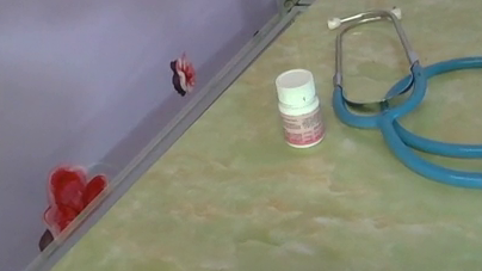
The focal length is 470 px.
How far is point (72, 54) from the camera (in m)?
0.386
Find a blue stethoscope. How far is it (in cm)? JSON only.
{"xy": [381, 114], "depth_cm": 32.3}
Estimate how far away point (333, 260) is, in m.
0.256
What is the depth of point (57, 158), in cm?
39.1
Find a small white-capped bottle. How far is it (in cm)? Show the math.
Position in the image: (296, 90)
Endpoints: (291, 71), (307, 146)
Apparent size = √((307 - 291)² + (146 - 71)²) = 77 px
True size ≈ 5.4 cm
Depth = focal length · true size / apparent size = 470 · 5.4 / 77 = 33.0 cm
